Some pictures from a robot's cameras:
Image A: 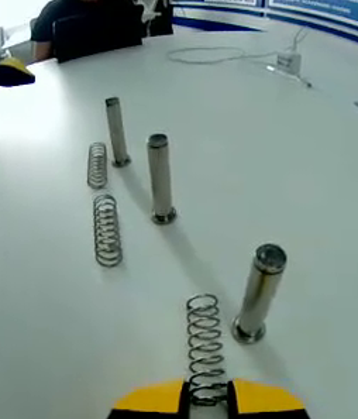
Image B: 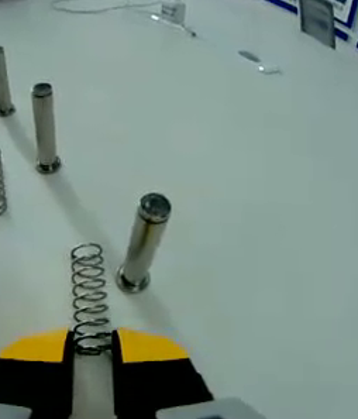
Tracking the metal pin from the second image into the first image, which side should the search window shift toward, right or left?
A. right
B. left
A
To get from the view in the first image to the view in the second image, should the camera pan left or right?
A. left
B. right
B
